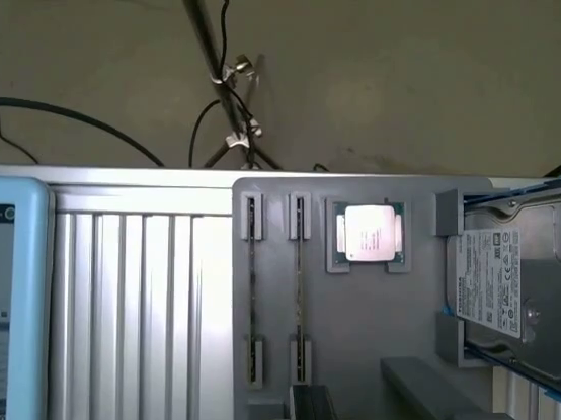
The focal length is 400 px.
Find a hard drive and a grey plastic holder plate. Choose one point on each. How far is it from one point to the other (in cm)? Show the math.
Hard drive: at (524, 278), depth ≈ 21.5 cm
Grey plastic holder plate: at (369, 314), depth ≈ 31.4 cm
Offset in the image plane ≈ 7.1 cm
Depth offset = 31.4 - 21.5 = 9.9 cm
Straight-line distance = √(offset in the image plane² + depth offset²) = √(7.1² + 9.9²) = 12.2 cm
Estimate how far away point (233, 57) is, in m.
1.157
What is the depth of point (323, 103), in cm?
115.9
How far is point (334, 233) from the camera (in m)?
0.304
